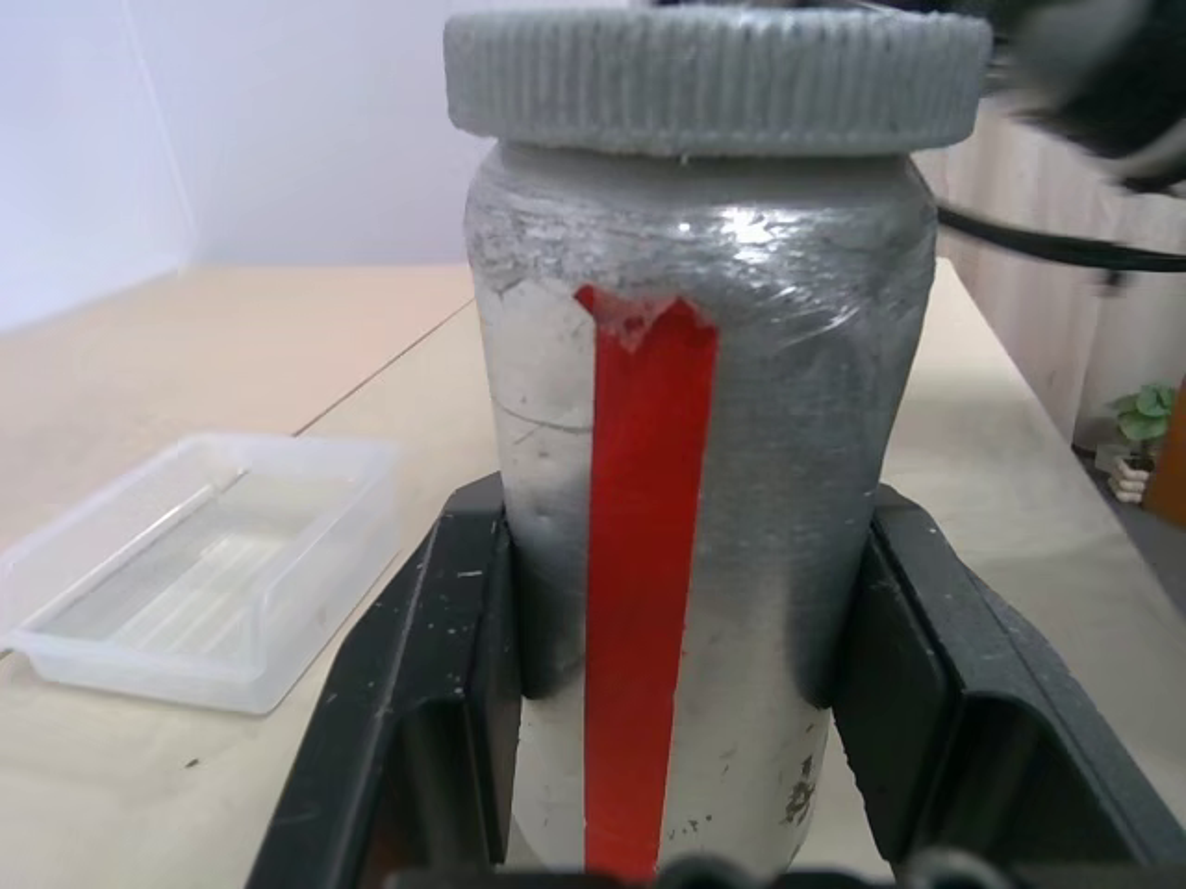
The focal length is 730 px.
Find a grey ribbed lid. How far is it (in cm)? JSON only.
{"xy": [712, 80], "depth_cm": 5.4}
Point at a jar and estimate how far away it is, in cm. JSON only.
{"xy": [693, 554], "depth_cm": 6.6}
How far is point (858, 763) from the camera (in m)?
0.078
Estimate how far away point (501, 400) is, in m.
0.071
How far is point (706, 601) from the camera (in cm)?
6.9
